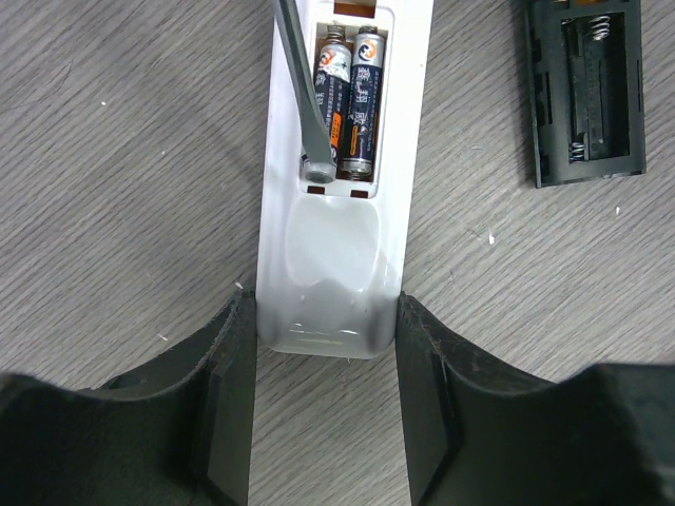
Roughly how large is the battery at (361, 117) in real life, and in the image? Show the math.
True span ≈ 4.6 cm
Edges: (355, 178), (372, 27)
Span in pixels = √((372 - 355)² + (178 - 27)²) = 152 px
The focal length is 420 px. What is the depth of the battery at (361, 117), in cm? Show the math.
Depth = focal length · true span / span in pixels = 420 · 4.6 / 152 = 12.7 cm
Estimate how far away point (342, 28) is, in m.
0.126
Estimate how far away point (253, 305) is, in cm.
13.3
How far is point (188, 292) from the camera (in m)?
0.151
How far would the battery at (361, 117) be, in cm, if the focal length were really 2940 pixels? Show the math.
Depth = focal length · true span / span in pixels = 2940 · 4.6 / 152 = 89.0 cm
